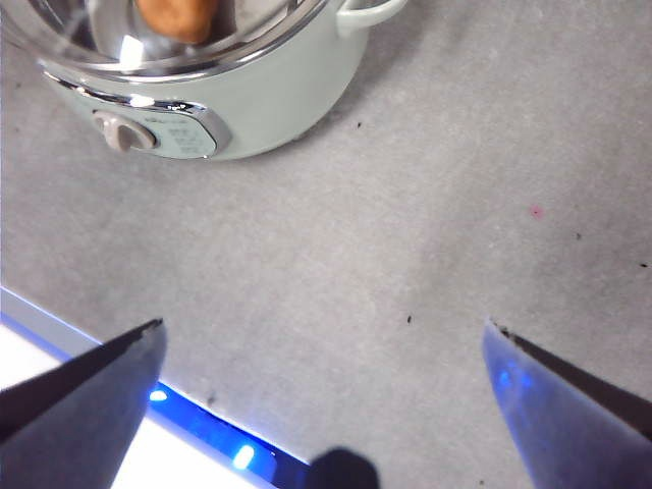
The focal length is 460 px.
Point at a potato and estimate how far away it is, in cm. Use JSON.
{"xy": [178, 15], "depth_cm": 29.6}
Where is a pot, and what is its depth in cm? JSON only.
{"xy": [276, 102], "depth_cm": 30.3}
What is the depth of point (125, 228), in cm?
38.3
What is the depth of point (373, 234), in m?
0.376
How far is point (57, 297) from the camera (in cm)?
37.4
